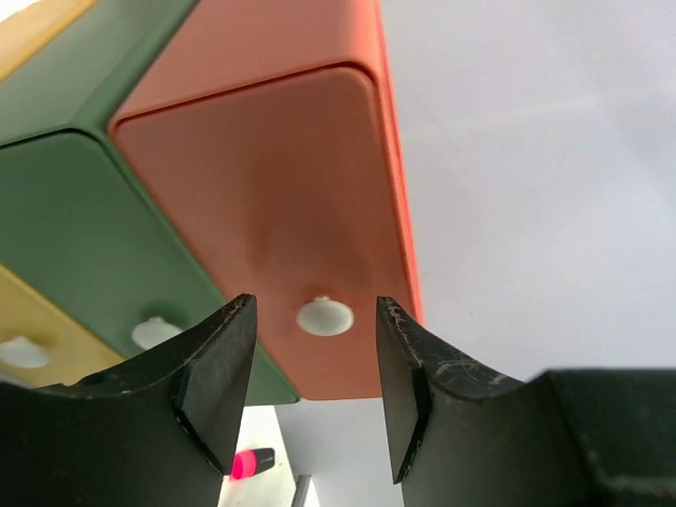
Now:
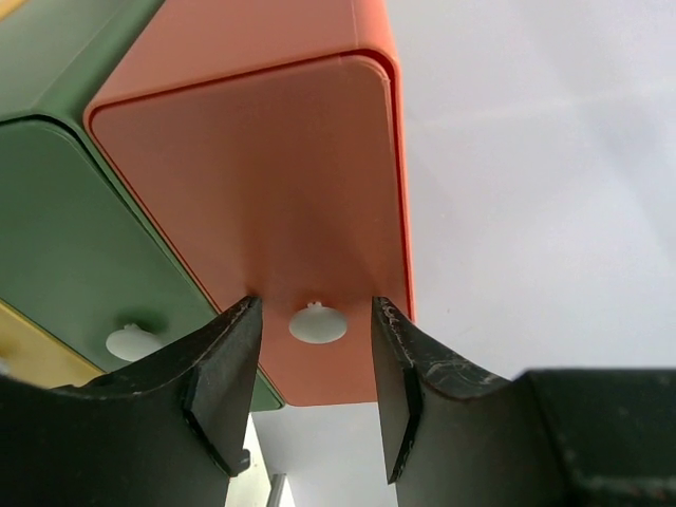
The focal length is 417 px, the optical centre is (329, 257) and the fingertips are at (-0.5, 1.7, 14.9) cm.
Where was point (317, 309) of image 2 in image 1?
[324, 303]
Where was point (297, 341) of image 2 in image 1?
[306, 334]
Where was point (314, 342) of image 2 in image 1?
[322, 335]
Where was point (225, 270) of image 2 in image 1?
[236, 266]
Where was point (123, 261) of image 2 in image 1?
[146, 257]
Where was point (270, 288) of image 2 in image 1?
[278, 283]
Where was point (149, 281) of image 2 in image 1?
[170, 276]
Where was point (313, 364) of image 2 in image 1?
[324, 354]
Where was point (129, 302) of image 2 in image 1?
[153, 296]
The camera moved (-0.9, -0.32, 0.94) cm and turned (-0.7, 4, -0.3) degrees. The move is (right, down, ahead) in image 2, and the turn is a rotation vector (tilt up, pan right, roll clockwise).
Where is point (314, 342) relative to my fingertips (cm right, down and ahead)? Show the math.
Match in image 1: (322, 335)
Lens distortion: small
With the camera's turn undone = (322, 335) rotated by (0.7, -4, 0.3) degrees = (292, 330)
Shift in x = 292 - 314 = -22 px
Pixels from centre = 292 - 329 = -37 px
Depth = (focal length * move right - pixels from centre * move ahead) / shift = (417 * (-0.9) - (-37) * 0.94) / (-22) = (-375.3 - (-34.78)) / (-22) = -340.52 / (-22) = 15.5 cm
Right of the camera = (x - centre x) * depth / focal length = (314 - 329) * 15.5 / 417 = -0.6 cm
Down from the camera = (y - centre y) * depth / focal length = (342 - 257) * 15.5 / 417 = 3.2 cm
From the fingertips = (right, down, depth) - fingertips = (-0.6, 3.2, 15.5) - (-0.5, 1.7, 14.9) = (-0.1, 1.5, 0.6) cm
Would the fingertips close on that exact spot? maybe
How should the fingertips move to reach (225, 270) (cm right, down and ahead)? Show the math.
Match in image 1: (236, 266)
Lens distortion: small
With the camera's turn undone = (236, 266) rotated by (0.7, -4, 0.3) degrees = (205, 260)
Shift in x = 205 - 225 = -20 px
Pixels from centre = 205 - 329 = -124 px
Depth = (focal length * move right - pixels from centre * move ahead) / shift = (417 * (-0.9) - (-124) * 0.94) / (-20) = (-375.3 - (-116.56)) / (-20) = -258.74 / (-20) = 12.9 cm
Right of the camera = (x - centre x) * depth / focal length = (225 - 329) * 12.9 / 417 = -3.2 cm
Down from the camera = (y - centre y) * depth / focal length = (270 - 257) * 12.9 / 417 = 0.4 cm
From the fingertips = (right, down, depth) - fingertips = (-3.2, 0.4, 12.9) - (-0.5, 1.7, 14.9) = (-2.7, -1.3, -2.0) cm
Would the fingertips close on that exact spot? no
